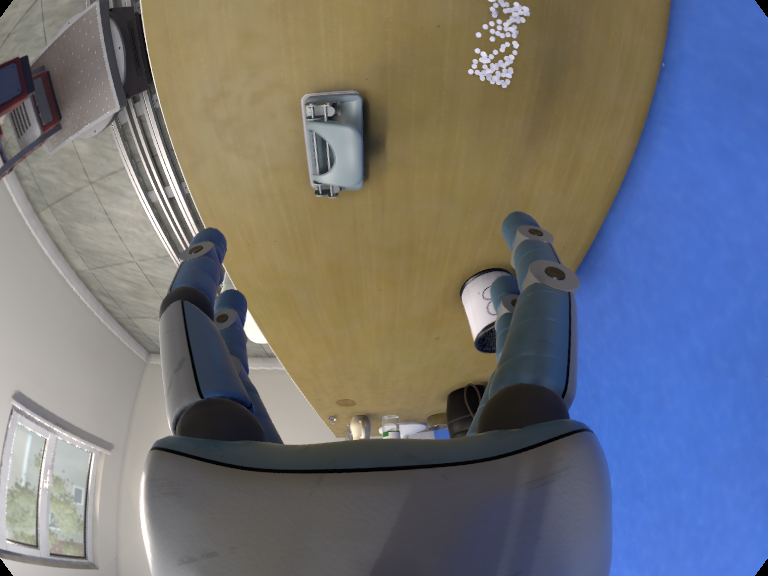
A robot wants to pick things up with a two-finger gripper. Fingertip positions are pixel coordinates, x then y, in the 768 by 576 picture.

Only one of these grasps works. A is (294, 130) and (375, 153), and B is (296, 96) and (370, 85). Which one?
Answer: A

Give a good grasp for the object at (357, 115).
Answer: [[304, 149], [374, 141]]

